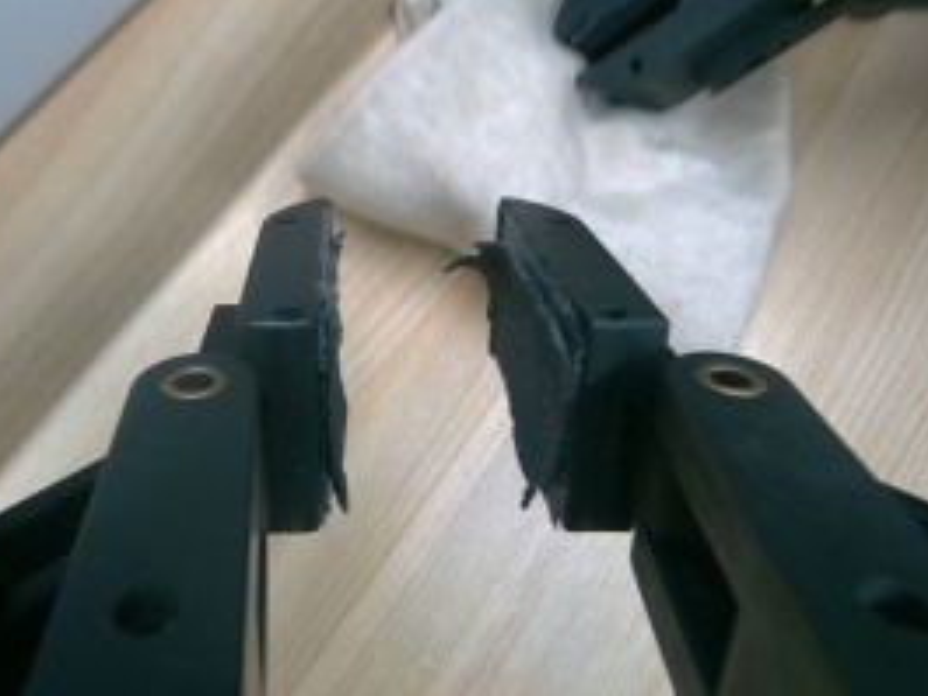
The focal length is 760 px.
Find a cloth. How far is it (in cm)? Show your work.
Location: (565, 155)
Opposite edges: (414, 32), (790, 184)
Apparent size = √((790 - 414)² + (184 - 32)²) = 406 px
Physical size ≈ 7.5 cm
Distance = focal length × physical size / apparent size = 760 × 7.5 / 406 = 14.0 cm
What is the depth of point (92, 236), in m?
0.150
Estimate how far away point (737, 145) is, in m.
0.141
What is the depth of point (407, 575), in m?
0.138
